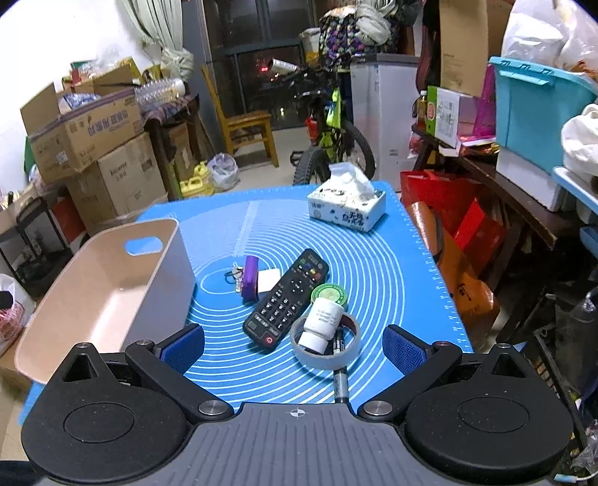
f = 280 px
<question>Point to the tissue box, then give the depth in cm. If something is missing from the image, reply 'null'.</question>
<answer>x=345, y=210, 50.5 centimeters</answer>
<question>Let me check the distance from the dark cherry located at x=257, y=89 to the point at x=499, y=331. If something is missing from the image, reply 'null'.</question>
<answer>null</answer>
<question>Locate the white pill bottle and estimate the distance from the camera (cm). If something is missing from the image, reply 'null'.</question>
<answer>x=322, y=322, 31.2 centimeters</answer>
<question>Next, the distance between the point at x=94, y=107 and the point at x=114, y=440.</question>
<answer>116.7 centimeters.</answer>
